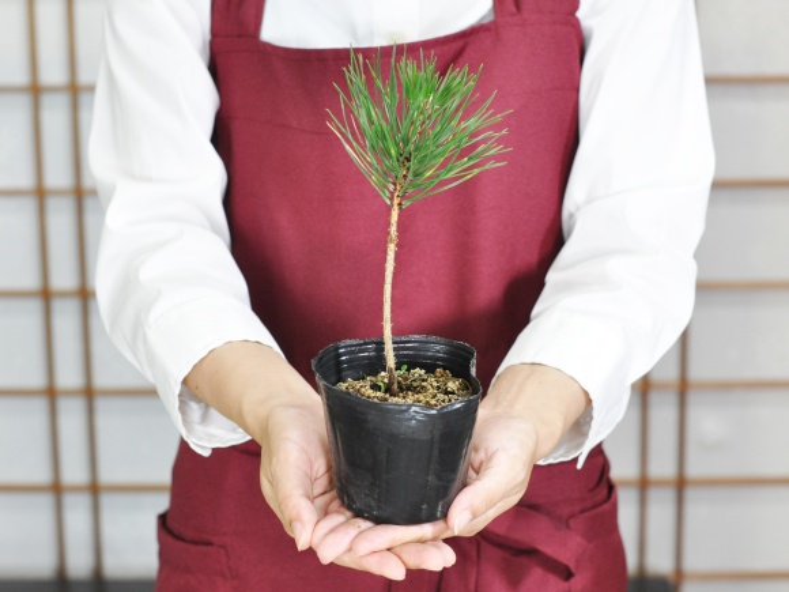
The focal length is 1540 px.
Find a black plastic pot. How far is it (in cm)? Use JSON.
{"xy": [397, 433], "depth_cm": 87.6}
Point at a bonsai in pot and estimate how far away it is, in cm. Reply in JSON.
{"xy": [407, 374], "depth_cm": 93.7}
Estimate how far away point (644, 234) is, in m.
1.096
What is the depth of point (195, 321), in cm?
105.0
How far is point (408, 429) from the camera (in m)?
0.874
